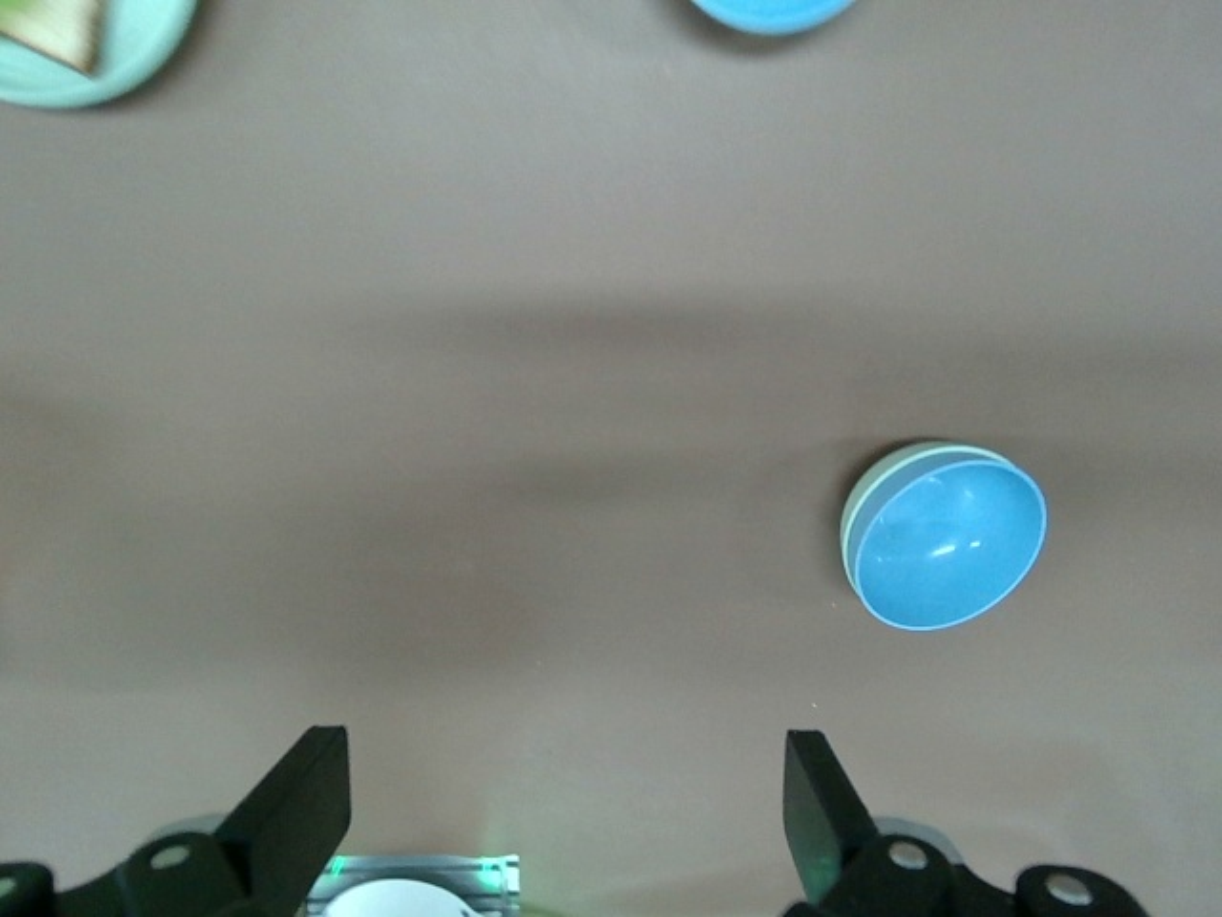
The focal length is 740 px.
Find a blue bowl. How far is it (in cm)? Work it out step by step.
Pixel: (944, 524)
Endpoints: (842, 536), (1043, 536)
Apparent span = 1043 - 842 = 201 px
Physical span: about 13.4 cm
Distance from the camera = focal length * physical span / apparent span = 740 * 13.4 / 201 = 49.3 cm
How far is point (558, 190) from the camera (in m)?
0.46
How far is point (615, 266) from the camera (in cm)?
47.9
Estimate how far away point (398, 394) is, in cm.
50.1
